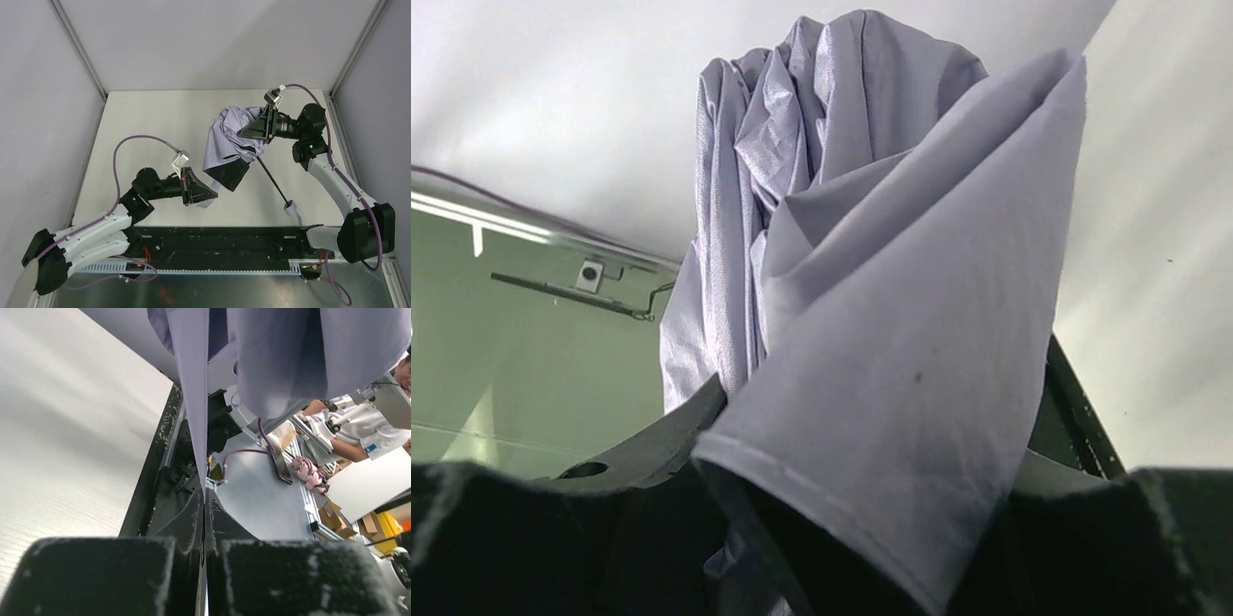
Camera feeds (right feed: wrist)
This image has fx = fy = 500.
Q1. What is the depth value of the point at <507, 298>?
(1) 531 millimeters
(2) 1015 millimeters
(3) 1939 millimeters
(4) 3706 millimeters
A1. (2) 1015 millimeters

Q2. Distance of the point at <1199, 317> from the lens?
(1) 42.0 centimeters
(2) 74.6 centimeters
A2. (1) 42.0 centimeters

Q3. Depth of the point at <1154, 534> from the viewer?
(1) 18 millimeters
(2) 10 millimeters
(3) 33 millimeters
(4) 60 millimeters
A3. (3) 33 millimeters

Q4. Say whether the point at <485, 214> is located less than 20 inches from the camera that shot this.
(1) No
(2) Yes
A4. (1) No

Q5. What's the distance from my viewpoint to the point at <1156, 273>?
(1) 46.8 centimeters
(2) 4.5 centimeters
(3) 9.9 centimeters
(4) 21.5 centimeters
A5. (1) 46.8 centimeters

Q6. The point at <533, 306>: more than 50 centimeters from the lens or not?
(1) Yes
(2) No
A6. (1) Yes

